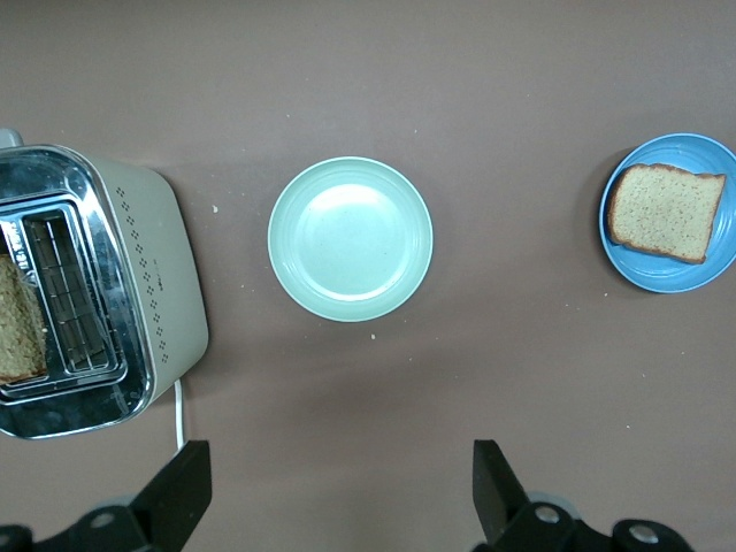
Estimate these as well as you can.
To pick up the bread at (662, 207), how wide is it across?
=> 5.2 inches
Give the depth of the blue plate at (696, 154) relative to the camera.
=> 22.0 inches
